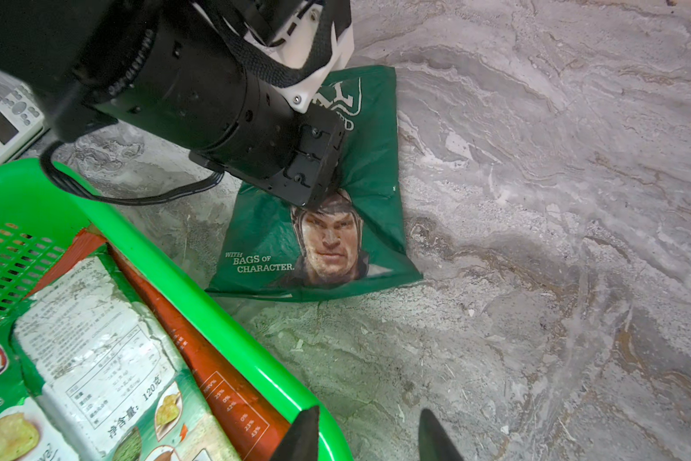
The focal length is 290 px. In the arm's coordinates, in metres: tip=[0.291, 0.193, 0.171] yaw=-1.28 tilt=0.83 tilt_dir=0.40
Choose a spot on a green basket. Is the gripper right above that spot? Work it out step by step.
Green basket: at (26, 220)
Going straight down, the gripper lands at: (391, 394)
Offset right in the image ≈ -0.310 m
Offset up in the image ≈ 0.127 m
Image right, in the arm's axes = (cos(yaw), sin(yaw)) = (cos(-1.28), sin(-1.28)) = (0.287, -0.958)
Image up, in the arm's axes = (-sin(yaw), cos(yaw)) = (0.958, 0.287)
Move = offset right × image right + offset up × image up = -0.310 × (0.287, -0.958) + 0.127 × (0.958, 0.287) = (0.033, 0.333) m
New position = tip + move = (0.291, 0.193) + (0.033, 0.333) = (0.324, 0.526) m
Distance to move = √(0.033² + 0.333²) = 0.335 m
Lined up (within 0.02 m)? 0.335 ≥ 0.02, so no
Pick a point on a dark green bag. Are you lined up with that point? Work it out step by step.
Dark green bag: at (296, 254)
Going straight down, the gripper lands at: (391, 394)
Offset right in the image ≈ -0.084 m
Offset up in the image ≈ 0.110 m
Image right, in the arm's axes = (cos(yaw), sin(yaw)) = (cos(-1.28), sin(-1.28)) = (0.287, -0.958)
Image up, in the arm's axes = (-sin(yaw), cos(yaw)) = (0.958, 0.287)
Move = offset right × image right + offset up × image up = -0.084 × (0.287, -0.958) + 0.110 × (0.958, 0.287) = (0.081, 0.112) m
New position = tip + move = (0.291, 0.193) + (0.081, 0.112) = (0.372, 0.305) m
Distance to move = √(0.081² + 0.112²) = 0.138 m
Lined up (within 0.02 m)? 0.138 ≥ 0.02, so no
